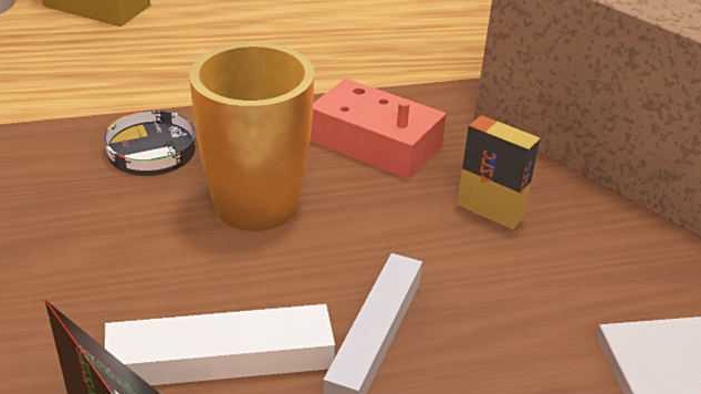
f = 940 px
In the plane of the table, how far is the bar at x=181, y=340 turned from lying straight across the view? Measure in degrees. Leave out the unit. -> 10
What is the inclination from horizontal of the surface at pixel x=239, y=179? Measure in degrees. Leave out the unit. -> 84
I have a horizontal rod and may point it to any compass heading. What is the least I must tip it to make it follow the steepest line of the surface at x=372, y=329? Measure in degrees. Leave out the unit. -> 0
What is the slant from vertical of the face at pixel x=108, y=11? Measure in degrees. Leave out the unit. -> 0
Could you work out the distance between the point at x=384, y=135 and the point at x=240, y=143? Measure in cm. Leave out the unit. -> 10.3
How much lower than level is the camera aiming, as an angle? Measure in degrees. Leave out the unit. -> 37
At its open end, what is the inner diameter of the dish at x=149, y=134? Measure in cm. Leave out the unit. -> 4.9
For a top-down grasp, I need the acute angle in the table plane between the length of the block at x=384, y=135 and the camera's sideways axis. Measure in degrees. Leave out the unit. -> 32
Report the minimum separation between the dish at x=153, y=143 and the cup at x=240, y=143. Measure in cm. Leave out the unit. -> 3.1
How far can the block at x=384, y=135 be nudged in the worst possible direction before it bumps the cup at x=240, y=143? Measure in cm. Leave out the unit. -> 4.1
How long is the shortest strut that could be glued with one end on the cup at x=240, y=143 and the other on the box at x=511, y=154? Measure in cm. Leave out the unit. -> 7.8
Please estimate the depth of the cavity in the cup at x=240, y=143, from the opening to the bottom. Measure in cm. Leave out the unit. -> 7.6
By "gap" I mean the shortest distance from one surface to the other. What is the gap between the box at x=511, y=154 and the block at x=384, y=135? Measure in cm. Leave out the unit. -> 3.3
